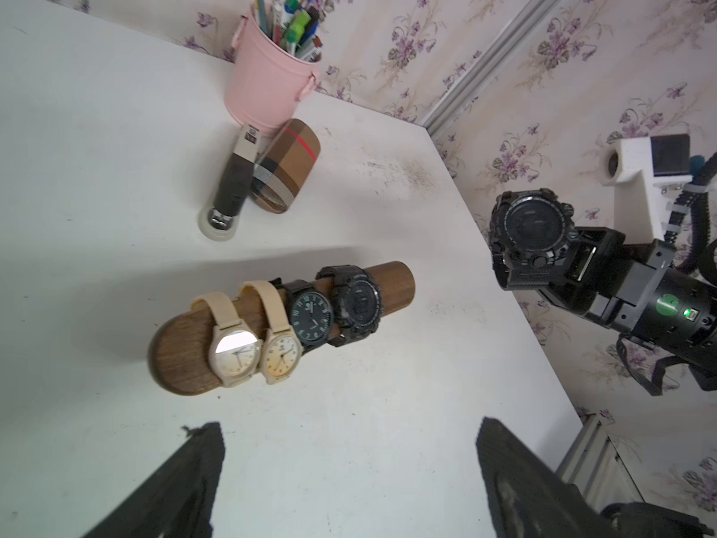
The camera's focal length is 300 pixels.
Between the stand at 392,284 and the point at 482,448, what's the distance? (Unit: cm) I get 22.8 cm.
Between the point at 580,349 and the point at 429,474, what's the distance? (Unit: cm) I get 49.7 cm.
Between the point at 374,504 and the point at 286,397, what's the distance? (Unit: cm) I get 13.1 cm.
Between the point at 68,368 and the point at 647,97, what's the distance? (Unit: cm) I get 86.7 cm.
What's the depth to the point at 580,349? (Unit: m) Depth: 0.650 m.
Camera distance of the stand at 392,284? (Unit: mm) Looks like 320 mm.
